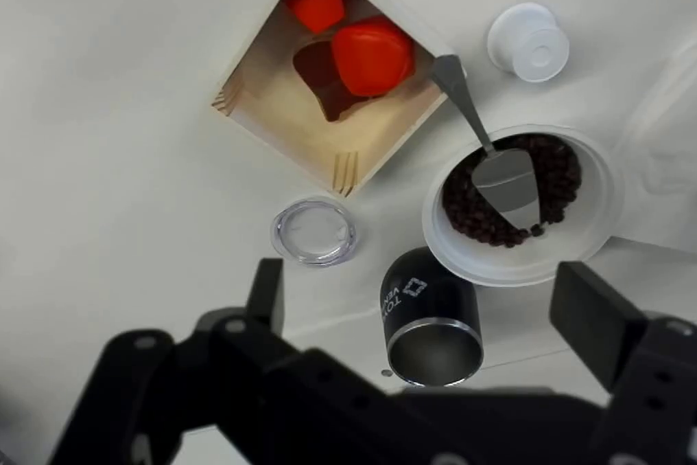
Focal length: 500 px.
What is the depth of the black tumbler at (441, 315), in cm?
42.7
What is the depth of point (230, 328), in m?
0.113
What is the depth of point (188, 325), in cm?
58.0
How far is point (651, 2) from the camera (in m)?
0.360
